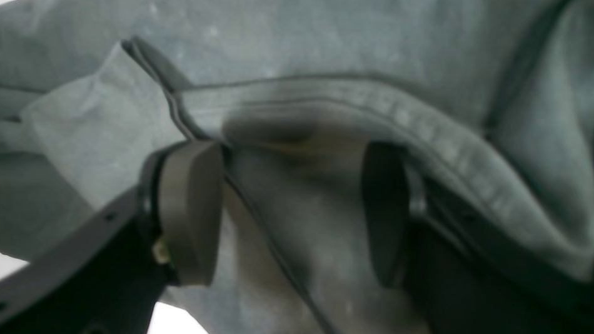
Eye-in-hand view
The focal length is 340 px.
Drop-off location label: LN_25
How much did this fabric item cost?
The photo can't tell me what it cost.
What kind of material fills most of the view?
Crumpled grey-green fabric
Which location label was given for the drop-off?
LN_25
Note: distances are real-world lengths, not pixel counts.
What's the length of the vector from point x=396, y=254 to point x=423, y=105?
Roughly 0.041m.
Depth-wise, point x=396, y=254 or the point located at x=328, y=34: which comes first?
Point x=396, y=254.
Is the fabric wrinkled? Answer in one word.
Yes
